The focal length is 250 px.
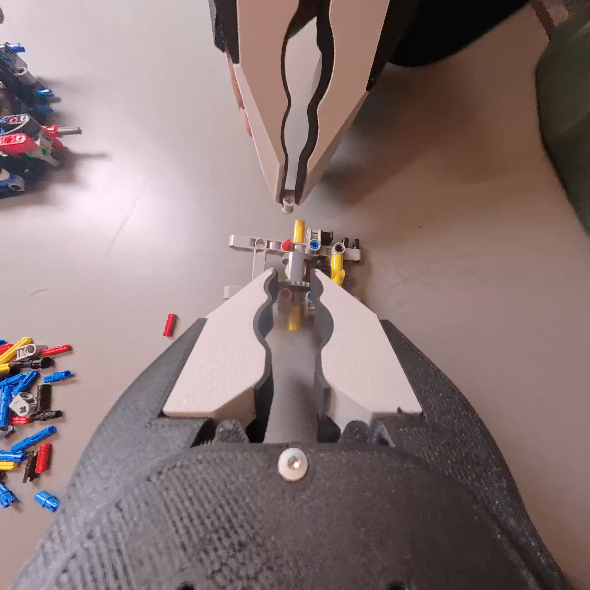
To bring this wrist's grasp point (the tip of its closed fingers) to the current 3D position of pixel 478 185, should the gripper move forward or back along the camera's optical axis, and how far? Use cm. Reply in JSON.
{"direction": "forward", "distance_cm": 3.3}

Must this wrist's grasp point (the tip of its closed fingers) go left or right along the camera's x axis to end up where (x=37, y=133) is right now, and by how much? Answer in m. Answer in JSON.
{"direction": "left", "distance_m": 0.183}

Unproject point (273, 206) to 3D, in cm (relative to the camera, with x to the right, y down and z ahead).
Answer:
(-1.6, -6.6, 18.5)

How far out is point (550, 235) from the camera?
7.02 inches

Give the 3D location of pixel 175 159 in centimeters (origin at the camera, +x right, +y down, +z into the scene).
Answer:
(-9.3, -10.5, 19.3)

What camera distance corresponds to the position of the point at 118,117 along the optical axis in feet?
0.66

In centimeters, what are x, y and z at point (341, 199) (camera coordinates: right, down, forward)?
(3.5, -7.2, 18.5)

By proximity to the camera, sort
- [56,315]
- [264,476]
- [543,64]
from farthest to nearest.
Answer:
[543,64] → [56,315] → [264,476]

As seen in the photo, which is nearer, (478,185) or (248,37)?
(248,37)

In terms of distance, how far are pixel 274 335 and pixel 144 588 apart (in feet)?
0.44

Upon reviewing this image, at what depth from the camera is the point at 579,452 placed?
6.00 inches

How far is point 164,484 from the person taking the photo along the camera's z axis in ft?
0.15

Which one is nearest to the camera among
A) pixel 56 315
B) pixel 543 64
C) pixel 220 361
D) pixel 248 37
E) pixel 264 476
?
pixel 264 476

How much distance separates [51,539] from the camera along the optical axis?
44mm

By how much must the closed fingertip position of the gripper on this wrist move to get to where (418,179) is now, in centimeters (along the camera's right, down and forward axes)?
(9.3, -7.3, 3.5)

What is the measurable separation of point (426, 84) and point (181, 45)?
209 millimetres

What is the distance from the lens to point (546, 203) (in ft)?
0.60

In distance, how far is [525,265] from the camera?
0.573ft

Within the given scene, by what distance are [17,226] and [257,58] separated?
0.21 m

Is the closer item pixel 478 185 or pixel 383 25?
pixel 383 25

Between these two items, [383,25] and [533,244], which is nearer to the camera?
[383,25]

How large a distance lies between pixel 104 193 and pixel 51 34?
165 millimetres

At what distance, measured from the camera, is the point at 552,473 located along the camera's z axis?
15.0 cm

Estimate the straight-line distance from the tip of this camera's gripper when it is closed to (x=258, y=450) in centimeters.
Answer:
11.1

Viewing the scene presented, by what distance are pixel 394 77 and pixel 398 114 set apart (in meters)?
0.04

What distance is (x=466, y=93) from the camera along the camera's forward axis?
200mm

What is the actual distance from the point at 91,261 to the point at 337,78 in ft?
0.63
